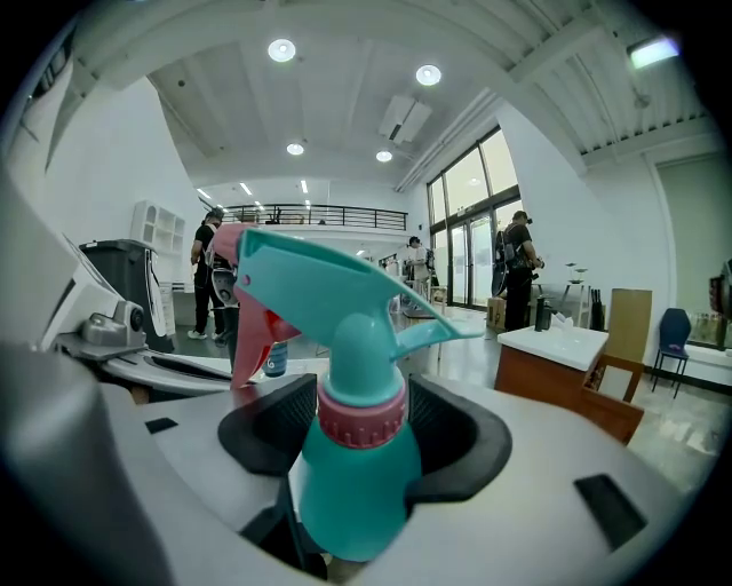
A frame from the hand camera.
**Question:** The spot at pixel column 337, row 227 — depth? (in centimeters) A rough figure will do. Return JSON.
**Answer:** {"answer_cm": 566}

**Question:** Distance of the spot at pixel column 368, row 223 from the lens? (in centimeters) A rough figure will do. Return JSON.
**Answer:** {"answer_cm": 588}

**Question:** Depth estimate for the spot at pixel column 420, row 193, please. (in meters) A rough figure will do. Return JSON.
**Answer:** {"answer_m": 5.48}

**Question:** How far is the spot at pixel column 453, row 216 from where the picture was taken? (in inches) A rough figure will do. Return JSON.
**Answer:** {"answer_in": 170}

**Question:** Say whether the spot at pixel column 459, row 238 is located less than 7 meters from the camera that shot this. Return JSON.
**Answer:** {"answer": true}

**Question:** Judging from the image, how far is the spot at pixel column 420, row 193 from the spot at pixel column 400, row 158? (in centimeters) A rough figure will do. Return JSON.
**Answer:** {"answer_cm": 138}

